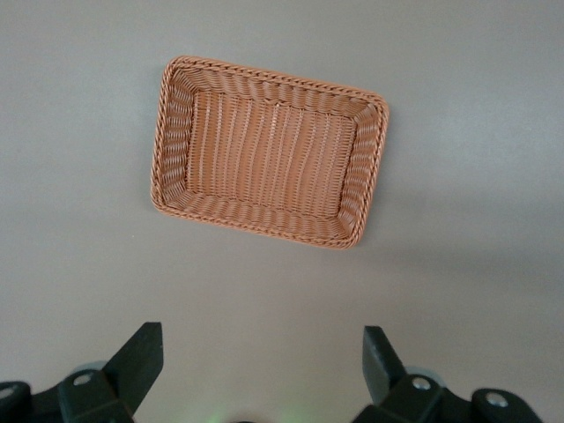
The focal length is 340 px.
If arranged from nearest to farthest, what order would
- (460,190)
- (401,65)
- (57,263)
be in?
(401,65) < (460,190) < (57,263)

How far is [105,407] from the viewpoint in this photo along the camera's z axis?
86mm

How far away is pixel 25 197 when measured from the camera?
2.015ft

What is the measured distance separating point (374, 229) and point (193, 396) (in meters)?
0.487

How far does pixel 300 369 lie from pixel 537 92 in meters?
0.634

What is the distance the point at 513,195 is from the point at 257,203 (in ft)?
1.442

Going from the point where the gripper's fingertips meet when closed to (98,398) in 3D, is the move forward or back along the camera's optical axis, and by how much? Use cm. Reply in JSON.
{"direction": "back", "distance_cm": 7.1}

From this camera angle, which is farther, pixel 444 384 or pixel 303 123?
pixel 444 384

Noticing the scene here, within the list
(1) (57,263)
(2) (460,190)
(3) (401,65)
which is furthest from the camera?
(1) (57,263)

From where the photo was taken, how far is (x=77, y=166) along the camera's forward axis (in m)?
0.599

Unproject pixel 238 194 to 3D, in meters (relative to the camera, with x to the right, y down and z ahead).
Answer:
(-0.081, -0.036, 0.595)

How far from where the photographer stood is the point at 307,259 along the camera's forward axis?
0.616 metres

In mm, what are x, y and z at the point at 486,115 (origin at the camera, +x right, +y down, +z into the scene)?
(332, -163, 557)

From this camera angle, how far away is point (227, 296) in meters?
0.636

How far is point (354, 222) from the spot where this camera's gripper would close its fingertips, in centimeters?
39.7

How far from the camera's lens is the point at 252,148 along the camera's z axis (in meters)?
0.578

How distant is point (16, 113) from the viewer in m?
0.585

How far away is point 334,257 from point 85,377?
0.531 m

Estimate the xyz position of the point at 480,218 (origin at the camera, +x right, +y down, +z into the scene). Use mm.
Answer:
(341, 6, 591)

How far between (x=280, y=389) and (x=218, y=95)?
561 millimetres

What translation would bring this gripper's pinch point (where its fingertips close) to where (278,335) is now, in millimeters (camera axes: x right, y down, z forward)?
(-1, 165, 483)

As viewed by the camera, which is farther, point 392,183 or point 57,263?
point 57,263

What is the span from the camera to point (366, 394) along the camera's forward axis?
2.177ft

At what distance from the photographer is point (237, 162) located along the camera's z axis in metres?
0.584

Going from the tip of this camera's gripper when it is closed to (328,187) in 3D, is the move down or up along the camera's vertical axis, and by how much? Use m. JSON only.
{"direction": "up", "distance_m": 0.110}

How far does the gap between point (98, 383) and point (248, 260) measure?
20.43 inches

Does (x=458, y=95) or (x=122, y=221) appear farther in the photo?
(x=122, y=221)
